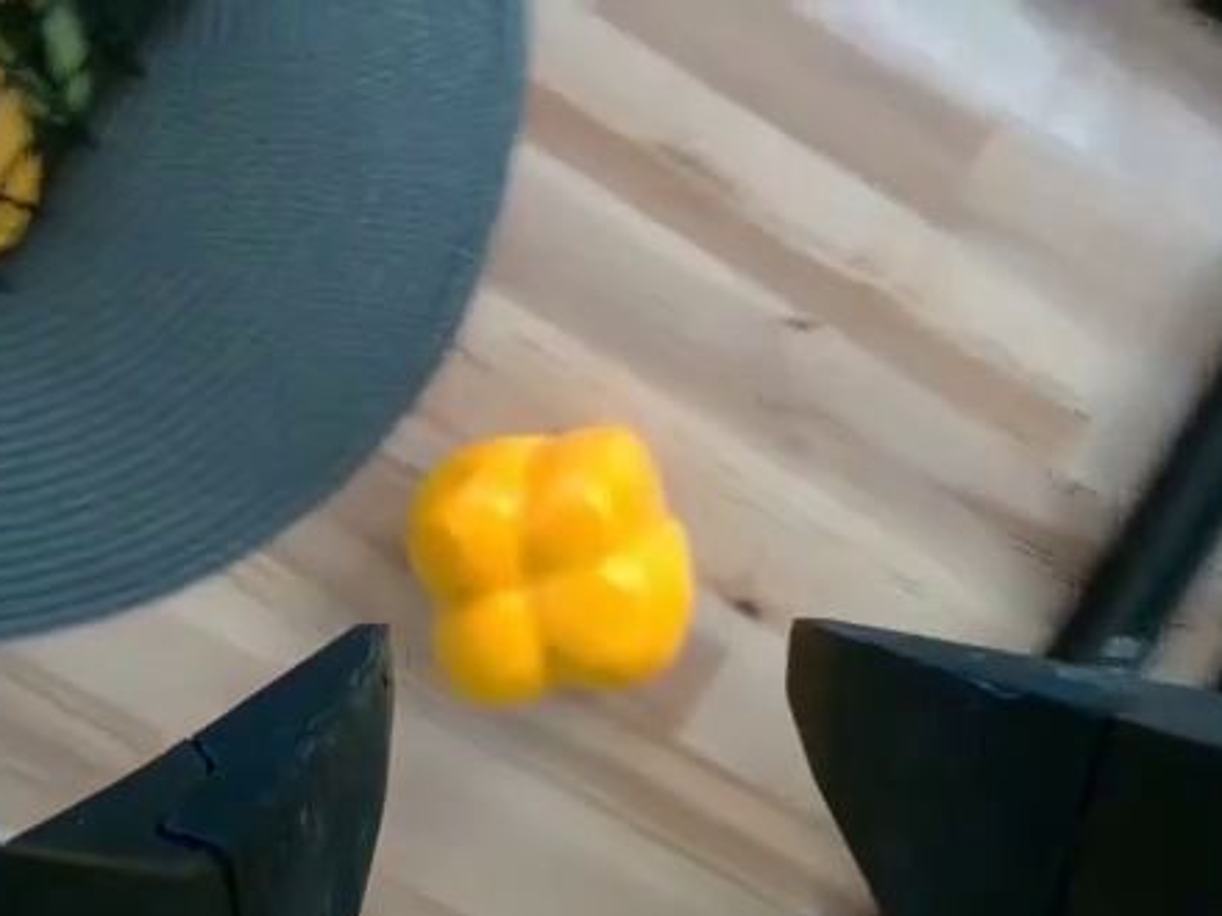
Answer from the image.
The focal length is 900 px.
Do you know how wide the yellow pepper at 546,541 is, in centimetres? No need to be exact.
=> 7
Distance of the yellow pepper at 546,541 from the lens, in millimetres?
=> 210
